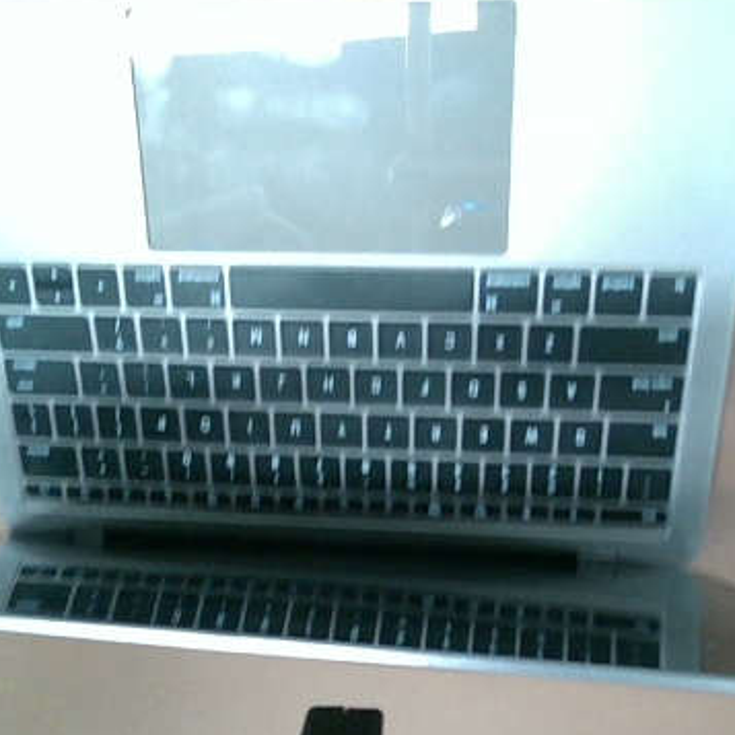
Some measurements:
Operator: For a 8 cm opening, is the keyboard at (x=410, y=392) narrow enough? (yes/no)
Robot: no
